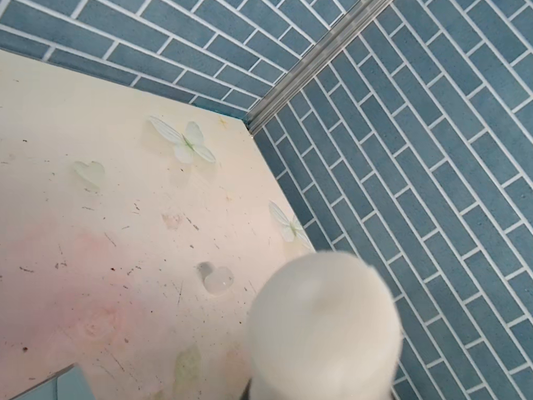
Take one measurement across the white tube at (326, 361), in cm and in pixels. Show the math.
Physical span: about 2.3 cm
Opposite edges: (251, 361), (397, 361)
Apparent span = 397 - 251 = 146 px
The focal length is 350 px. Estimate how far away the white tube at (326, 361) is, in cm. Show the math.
Depth = focal length * physical span / apparent span = 350 * 2.3 / 146 = 5.5 cm
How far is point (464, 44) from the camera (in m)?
0.646
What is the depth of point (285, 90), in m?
0.783
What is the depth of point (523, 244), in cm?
60.0
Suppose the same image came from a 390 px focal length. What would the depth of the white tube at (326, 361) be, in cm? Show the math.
Depth = focal length * physical span / apparent span = 390 * 2.3 / 146 = 6.1 cm
